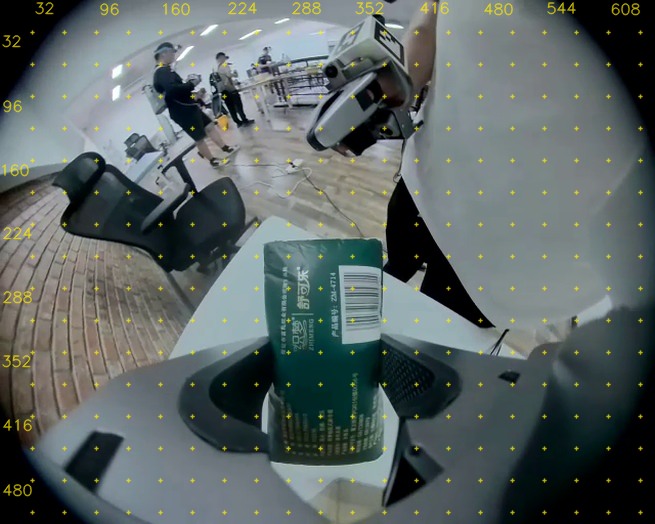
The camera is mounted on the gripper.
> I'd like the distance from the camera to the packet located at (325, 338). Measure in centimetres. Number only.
8.6
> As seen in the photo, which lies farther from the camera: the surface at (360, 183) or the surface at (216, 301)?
surface at (360, 183)
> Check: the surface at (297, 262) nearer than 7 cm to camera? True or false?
False
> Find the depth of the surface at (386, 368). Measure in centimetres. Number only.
8.8
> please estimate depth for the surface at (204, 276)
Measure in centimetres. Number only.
101.4
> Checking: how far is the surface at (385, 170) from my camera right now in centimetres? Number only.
138.5
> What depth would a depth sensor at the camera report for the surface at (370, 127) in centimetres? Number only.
15.8
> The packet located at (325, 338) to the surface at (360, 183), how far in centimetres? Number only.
150.0
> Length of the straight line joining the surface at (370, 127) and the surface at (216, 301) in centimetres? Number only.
33.1
